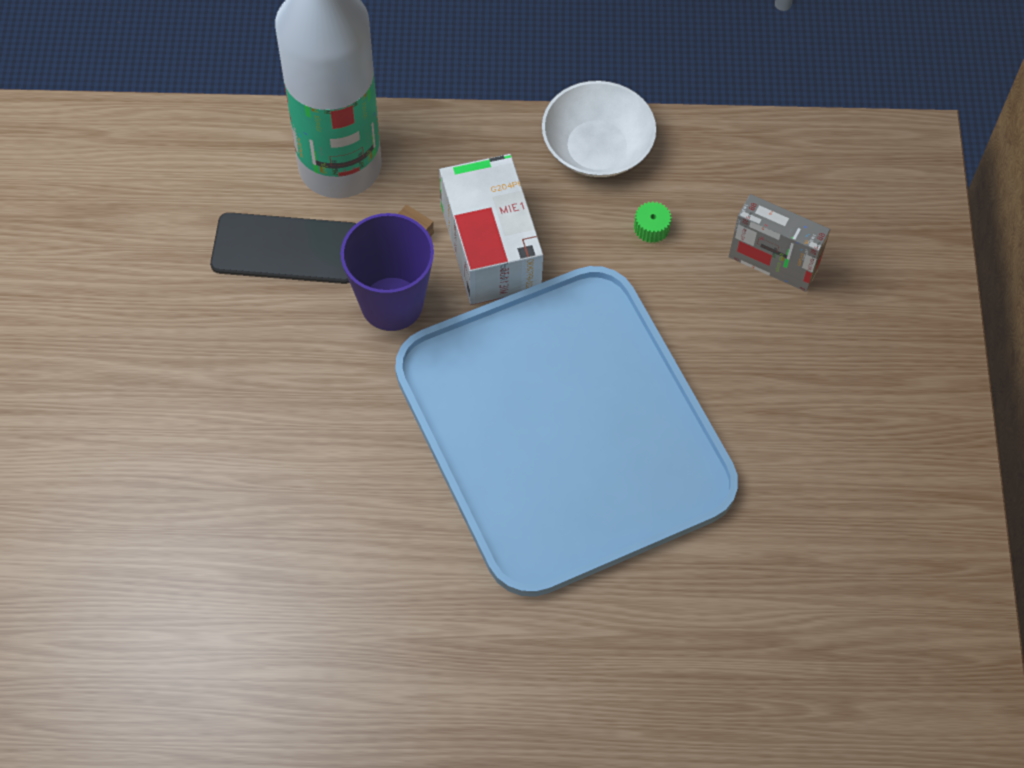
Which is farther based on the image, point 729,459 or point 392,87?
point 392,87

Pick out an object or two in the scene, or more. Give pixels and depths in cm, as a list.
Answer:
- phone (280, 247): 185.0 cm

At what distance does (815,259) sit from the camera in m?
1.787

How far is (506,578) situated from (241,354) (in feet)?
1.174

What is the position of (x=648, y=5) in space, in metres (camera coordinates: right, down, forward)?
(0.230, -0.637, 3.048)

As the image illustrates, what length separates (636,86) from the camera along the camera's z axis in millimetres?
2971

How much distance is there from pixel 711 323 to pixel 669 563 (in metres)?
0.265

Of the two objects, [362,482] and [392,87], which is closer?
[362,482]

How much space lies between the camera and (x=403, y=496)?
1733 millimetres

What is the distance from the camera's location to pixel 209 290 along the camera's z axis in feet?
6.019

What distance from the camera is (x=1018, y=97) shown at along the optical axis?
6.251 feet

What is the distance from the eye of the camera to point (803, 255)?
1791mm

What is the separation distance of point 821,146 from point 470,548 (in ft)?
1.939

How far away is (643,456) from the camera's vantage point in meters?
1.752

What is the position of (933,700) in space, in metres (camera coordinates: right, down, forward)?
(0.383, 0.288, 1.647)

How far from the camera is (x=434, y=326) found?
180.3cm

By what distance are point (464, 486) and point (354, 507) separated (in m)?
0.107

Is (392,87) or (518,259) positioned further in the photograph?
(392,87)
